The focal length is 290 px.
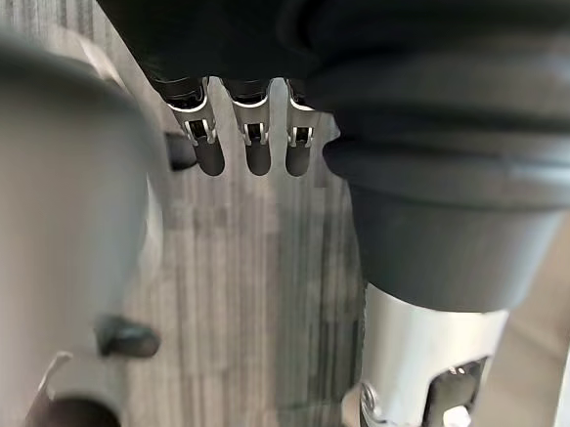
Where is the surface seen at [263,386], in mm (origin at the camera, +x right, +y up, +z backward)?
(-54, -433, -720)

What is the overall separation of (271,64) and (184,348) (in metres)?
0.70

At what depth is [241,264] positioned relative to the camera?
64.4 centimetres

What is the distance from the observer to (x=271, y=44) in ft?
0.23

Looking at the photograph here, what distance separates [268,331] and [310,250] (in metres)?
0.22

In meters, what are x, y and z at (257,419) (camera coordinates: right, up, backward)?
(-0.071, -0.532, -0.739)

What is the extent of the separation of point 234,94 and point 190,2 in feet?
0.26

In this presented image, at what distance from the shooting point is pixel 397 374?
67mm

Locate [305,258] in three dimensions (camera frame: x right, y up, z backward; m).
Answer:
(0.047, -0.104, -0.674)

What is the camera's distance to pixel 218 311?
652mm

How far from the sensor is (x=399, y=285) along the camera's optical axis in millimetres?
65

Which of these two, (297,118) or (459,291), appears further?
(297,118)

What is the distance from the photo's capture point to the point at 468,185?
0.05 m

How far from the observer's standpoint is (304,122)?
0.15 metres

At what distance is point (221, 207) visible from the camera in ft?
2.01

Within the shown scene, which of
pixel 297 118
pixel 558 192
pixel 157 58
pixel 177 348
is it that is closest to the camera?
pixel 558 192

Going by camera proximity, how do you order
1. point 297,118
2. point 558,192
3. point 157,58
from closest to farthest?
point 558,192 < point 157,58 < point 297,118

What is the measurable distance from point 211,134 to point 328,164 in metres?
0.10

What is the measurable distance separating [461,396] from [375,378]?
0.061 ft

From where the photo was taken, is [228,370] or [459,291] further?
[228,370]

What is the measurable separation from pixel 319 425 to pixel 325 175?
0.68 meters

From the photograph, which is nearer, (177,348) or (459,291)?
(459,291)

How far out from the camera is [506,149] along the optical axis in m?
0.05
